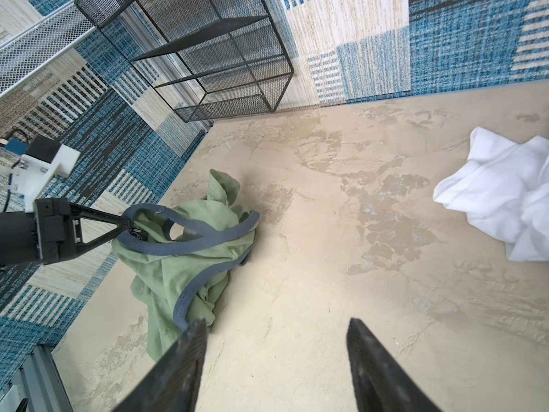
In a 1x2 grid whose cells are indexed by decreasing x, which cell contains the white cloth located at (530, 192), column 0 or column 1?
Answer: column 0
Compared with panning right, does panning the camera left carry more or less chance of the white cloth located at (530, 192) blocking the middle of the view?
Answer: less
